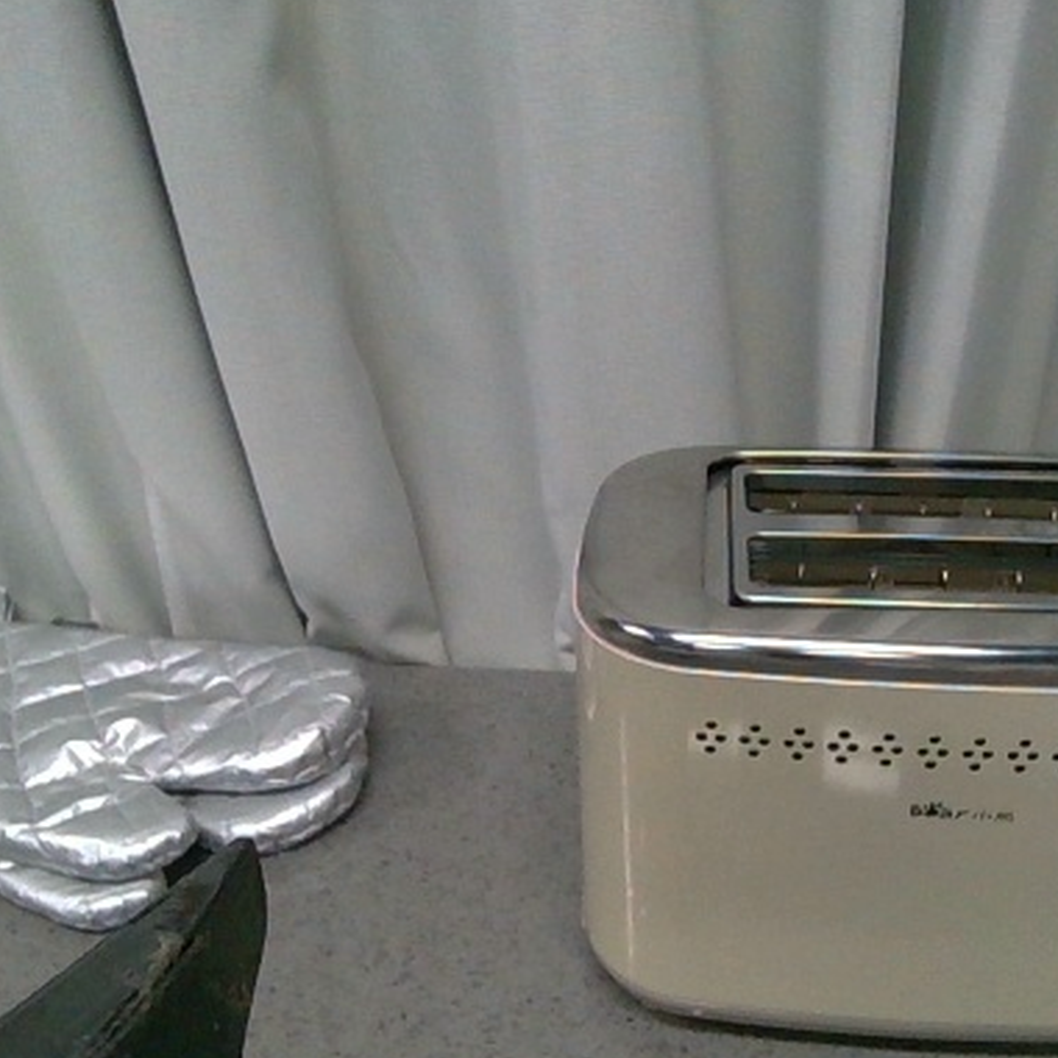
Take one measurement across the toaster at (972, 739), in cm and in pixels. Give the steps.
Actual size ≈ 21.9 cm
Endpoints: (966, 1040), (979, 455)
Size in pixels = √((979 - 966)² + (1040 - 455)²) = 585 px
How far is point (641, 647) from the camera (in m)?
0.33
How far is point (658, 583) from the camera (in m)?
0.35
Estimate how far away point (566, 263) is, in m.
0.50
